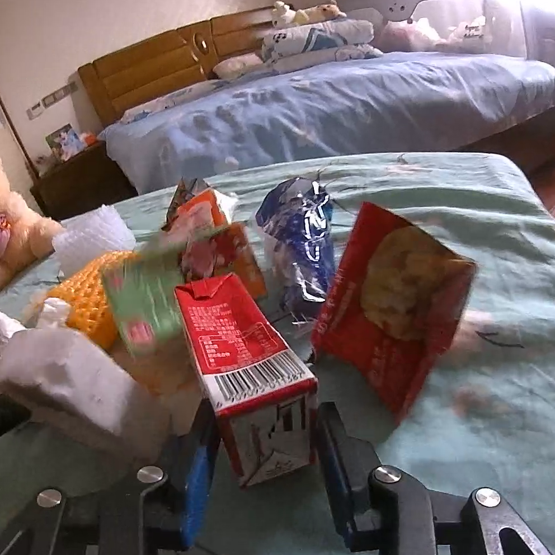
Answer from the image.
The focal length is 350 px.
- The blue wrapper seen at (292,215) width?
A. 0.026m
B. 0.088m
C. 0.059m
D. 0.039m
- D
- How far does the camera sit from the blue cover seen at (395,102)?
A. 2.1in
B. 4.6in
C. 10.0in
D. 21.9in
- D
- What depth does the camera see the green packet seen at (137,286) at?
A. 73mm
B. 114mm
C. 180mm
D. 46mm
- C
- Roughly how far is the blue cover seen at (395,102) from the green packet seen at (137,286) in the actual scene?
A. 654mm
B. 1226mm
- A
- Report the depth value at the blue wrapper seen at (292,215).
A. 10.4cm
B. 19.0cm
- B
